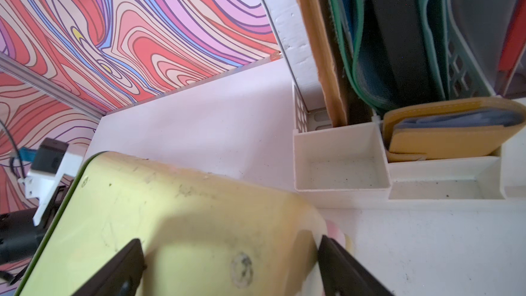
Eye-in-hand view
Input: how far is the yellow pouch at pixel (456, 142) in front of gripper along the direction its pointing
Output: That'd be 3.2 inches.
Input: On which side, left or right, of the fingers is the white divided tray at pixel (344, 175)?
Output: right
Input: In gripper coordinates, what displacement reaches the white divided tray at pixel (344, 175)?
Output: You'd move 5.8 inches to the right, 3.1 inches down and 6.3 inches forward.
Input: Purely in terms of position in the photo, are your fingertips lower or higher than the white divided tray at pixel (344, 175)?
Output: The fingertips are lower in the photo.
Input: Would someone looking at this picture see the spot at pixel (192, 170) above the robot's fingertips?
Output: Yes.
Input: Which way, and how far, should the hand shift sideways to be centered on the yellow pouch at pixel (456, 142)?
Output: Just about 7.0 inches to the right.
